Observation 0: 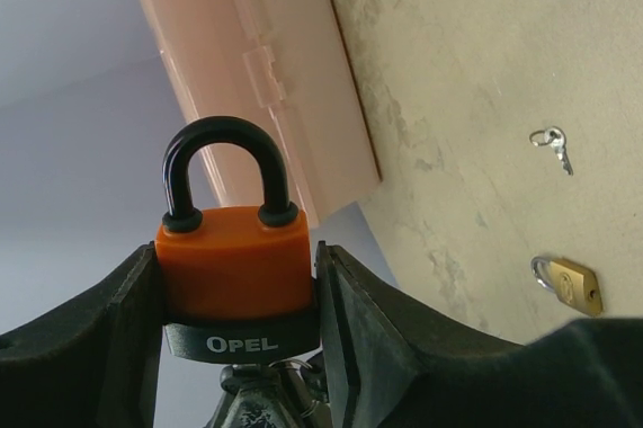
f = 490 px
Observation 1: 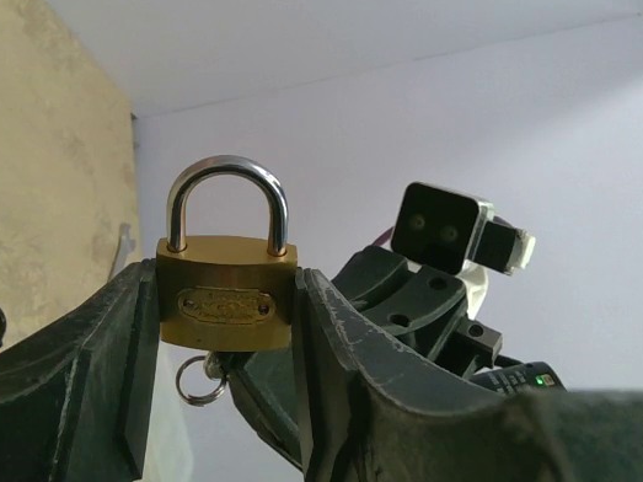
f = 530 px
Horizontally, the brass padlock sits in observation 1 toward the left.
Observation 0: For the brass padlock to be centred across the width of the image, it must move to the left.
